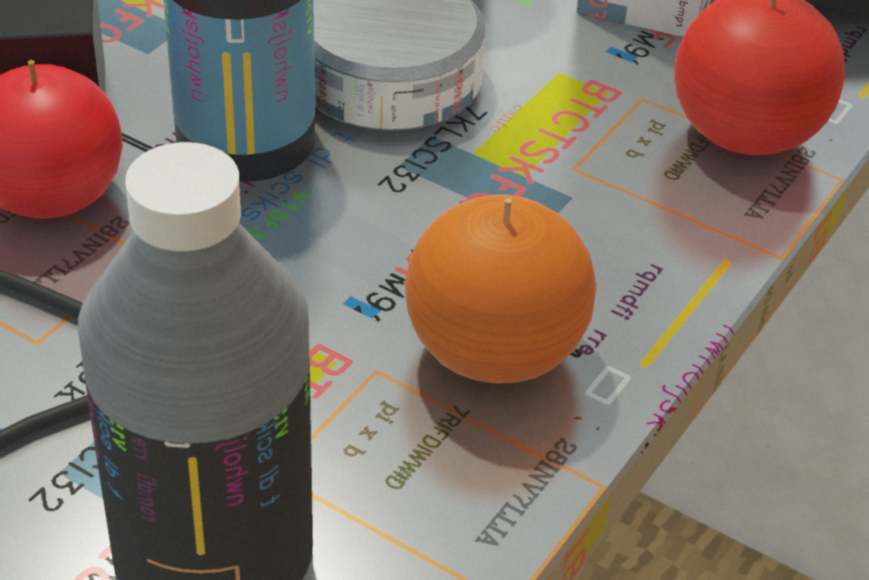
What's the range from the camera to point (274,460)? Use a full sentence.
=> From where the picture was taken, point (274,460) is about 49.4 cm away.
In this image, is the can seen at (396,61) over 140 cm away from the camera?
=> No
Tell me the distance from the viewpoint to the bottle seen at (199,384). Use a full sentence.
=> The estimated depth of the bottle seen at (199,384) from the camera is 46.1 cm.
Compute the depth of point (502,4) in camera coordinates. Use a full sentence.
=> Point (502,4) appears at a camera distance of 82.6 cm.
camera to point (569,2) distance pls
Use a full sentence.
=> The distance from the camera to point (569,2) is 82.9 cm.
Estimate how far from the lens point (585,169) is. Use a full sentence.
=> Point (585,169) lies at roughly 73.4 cm from the camera.
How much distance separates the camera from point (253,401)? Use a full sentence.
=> Point (253,401) is at a depth of 47.1 cm.
